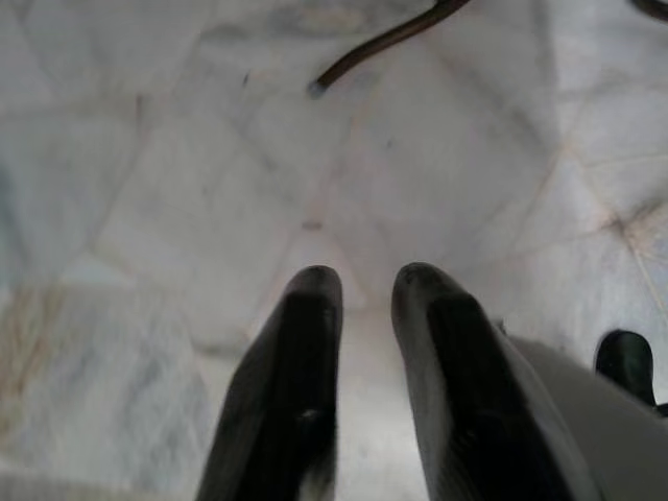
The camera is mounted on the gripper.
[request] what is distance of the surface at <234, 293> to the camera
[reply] ~68.4 cm
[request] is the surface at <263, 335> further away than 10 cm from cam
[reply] no
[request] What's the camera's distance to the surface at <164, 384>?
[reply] ~69.3 cm
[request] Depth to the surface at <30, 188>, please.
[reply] ~82.9 cm
